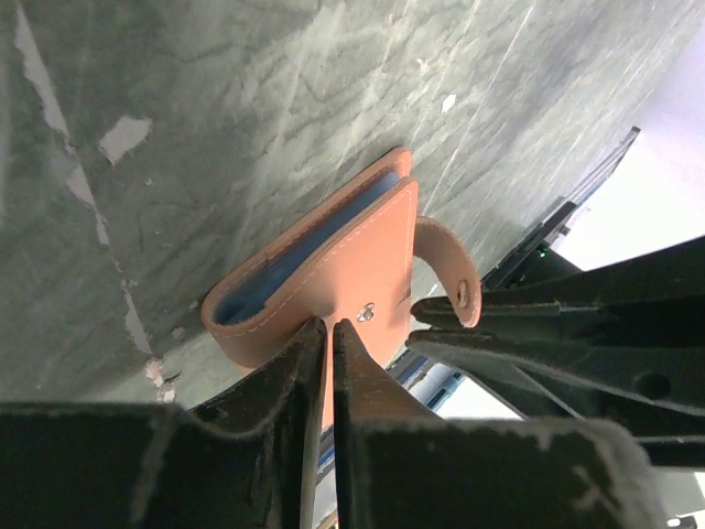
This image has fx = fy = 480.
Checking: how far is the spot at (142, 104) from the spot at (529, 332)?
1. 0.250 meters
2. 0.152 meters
2
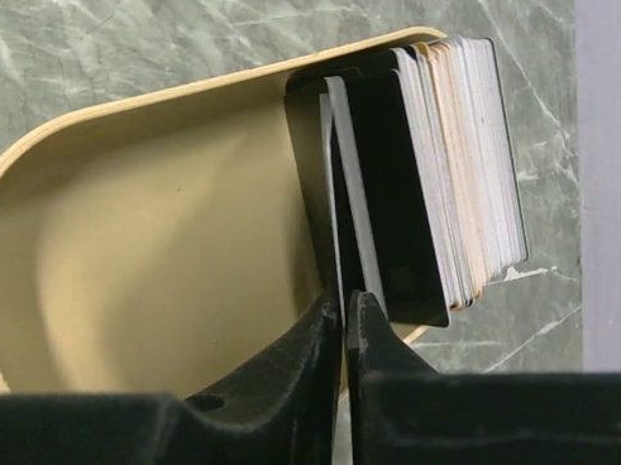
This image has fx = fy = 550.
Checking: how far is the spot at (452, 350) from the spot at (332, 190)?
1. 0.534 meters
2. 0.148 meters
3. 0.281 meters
2
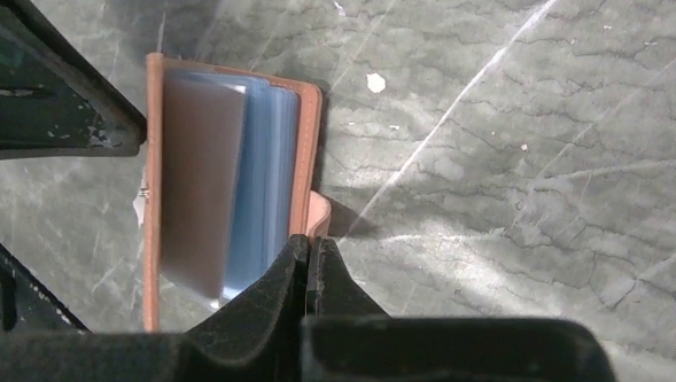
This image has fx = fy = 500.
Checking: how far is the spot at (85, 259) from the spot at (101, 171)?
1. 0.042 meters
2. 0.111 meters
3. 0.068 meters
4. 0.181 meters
3
